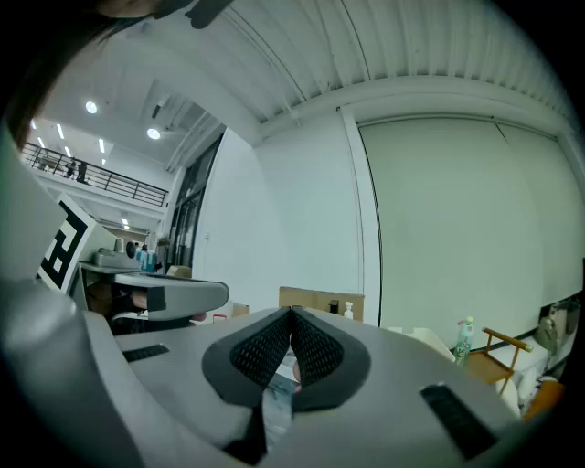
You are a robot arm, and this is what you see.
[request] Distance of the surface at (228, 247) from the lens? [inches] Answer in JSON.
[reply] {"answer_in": 58.0}
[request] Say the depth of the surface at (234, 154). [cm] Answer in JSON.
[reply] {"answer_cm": 197.0}
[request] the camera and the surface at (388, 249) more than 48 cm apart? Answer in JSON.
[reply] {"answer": true}
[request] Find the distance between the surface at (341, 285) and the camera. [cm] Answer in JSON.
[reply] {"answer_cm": 83.2}
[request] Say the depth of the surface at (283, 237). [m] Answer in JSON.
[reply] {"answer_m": 1.129}
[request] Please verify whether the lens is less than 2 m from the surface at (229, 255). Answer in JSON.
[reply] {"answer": true}
